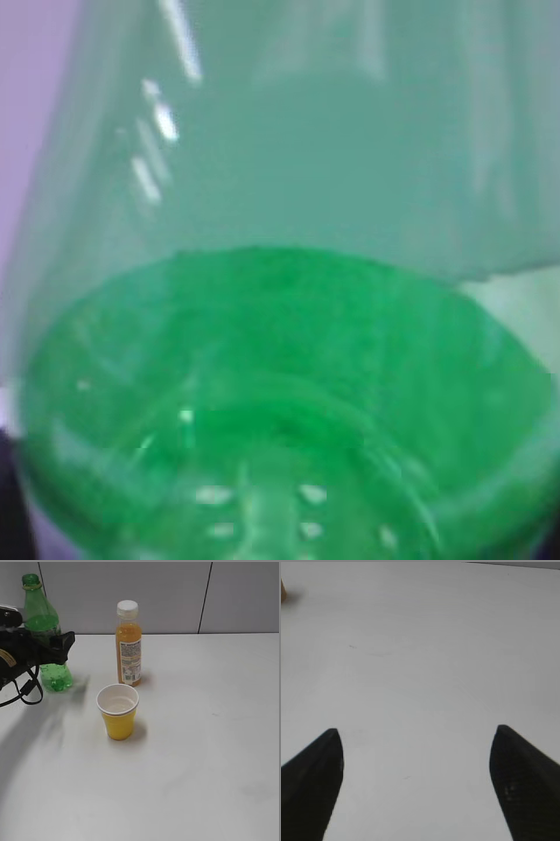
In camera coordinates, the surface at x=527, y=464 has a depth of 9.0 centimetres.
By my estimate, the surface at x=14, y=520 is 8.1 centimetres from the camera.
The surface at x=33, y=439 lies at roughly 9.0 centimetres from the camera.
The segment joining the surface at x=527, y=464 and the surface at x=33, y=439 has a length of 7.6 centimetres.
The distance from the camera to the surface at x=512, y=447 is 9.4 centimetres.
Depth-wise, the surface at x=14, y=132 exceeds the surface at x=490, y=493 by 13.3 centimetres.
